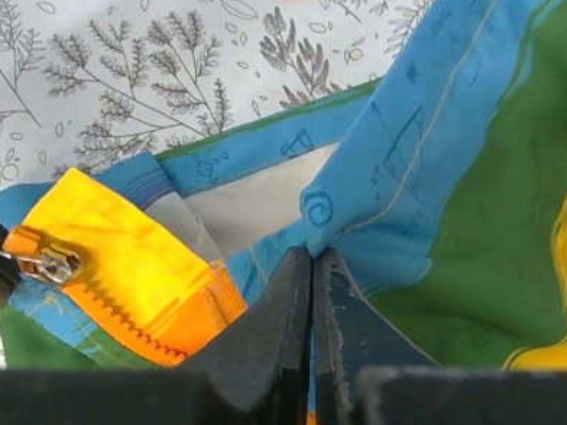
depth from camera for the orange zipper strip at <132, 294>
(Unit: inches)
about 7 inches
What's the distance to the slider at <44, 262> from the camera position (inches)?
about 7 inches
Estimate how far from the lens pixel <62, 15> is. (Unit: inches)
about 12 inches
